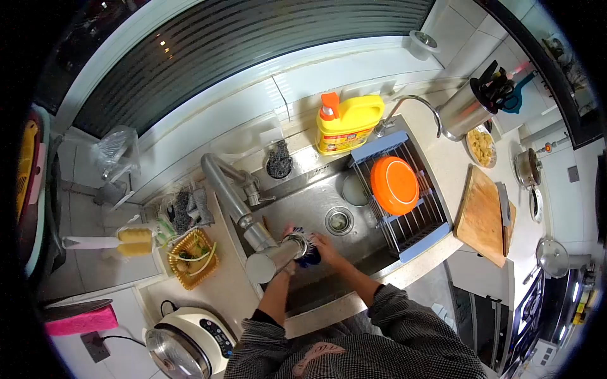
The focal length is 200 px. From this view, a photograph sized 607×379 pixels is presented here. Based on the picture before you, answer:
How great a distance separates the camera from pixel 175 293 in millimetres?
471

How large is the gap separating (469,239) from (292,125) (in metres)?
0.709

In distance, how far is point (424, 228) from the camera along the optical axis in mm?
617

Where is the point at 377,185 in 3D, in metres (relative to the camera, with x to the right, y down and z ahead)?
(0.182, -0.042, 0.539)

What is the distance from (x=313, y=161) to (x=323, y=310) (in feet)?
1.467

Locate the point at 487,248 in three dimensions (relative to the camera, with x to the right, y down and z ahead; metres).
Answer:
(0.682, 0.192, 0.515)

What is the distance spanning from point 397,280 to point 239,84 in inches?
28.67

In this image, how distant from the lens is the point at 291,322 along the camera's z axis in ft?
1.649

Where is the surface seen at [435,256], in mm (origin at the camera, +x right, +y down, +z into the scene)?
(400, 189, 530)

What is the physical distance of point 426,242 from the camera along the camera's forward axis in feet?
1.769

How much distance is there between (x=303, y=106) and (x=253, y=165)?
0.737ft

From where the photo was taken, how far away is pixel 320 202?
74.6 centimetres

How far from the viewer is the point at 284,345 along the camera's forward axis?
349 millimetres

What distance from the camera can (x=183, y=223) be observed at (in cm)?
45.9

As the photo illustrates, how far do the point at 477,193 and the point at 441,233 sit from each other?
228 mm

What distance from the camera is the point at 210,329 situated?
1.435ft

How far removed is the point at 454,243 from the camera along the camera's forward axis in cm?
53.6
